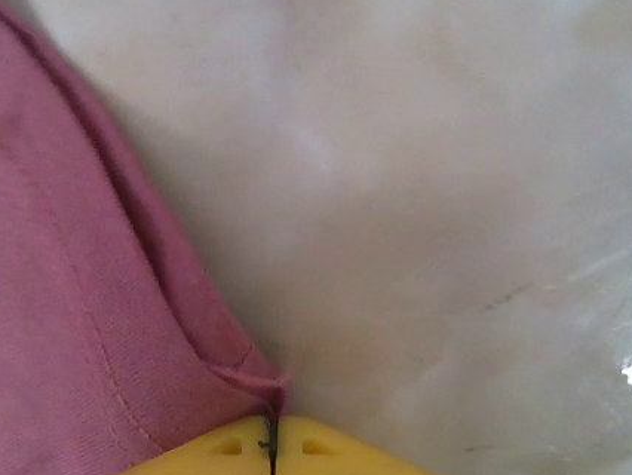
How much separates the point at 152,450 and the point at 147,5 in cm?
7.2

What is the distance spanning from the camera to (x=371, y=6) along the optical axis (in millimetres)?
84

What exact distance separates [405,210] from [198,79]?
0.038m

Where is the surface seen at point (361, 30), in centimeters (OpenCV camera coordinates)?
(0.6, -3.0, 8.5)

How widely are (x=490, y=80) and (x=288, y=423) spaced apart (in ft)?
0.188

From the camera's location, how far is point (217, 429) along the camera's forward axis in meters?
0.085

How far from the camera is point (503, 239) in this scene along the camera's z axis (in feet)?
0.284

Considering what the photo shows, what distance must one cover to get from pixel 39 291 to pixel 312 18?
0.208ft

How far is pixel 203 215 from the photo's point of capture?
0.093m

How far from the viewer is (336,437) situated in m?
0.083

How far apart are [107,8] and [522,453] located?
95 millimetres

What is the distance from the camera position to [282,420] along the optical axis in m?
0.088

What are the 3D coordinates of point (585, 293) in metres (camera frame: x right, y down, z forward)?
(0.038, 0.008, 0.086)

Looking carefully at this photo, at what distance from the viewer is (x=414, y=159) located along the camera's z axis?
8.7 centimetres

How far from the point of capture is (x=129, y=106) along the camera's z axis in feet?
0.300

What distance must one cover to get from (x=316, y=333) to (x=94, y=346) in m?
0.037

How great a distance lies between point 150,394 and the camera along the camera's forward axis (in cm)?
9.4

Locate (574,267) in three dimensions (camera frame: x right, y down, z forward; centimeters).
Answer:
(3.7, 0.4, 8.6)
